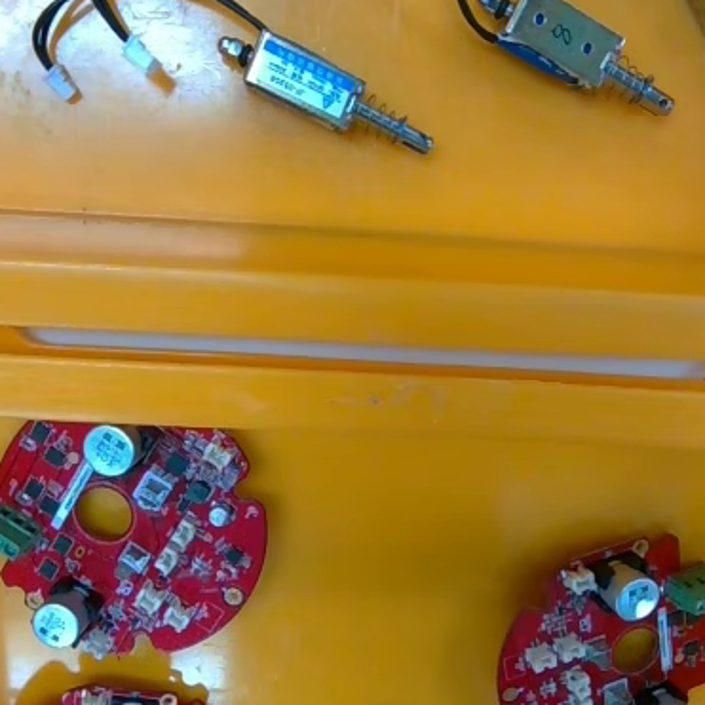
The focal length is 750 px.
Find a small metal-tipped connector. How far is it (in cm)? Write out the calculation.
Location: (280, 69)
Edges: (221, 39), (431, 145)
Apparent size = √((431 - 221)² + (145 - 39)²) = 235 px
Real size ≈ 6.3 cm
Depth = focal length × real size / apparent size = 750 × 6.3 / 235 = 20.1 cm
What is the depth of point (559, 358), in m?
0.18
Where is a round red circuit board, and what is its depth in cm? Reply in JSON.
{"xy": [618, 660], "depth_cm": 27.6}
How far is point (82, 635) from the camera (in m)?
0.24
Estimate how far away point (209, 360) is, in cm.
17.1
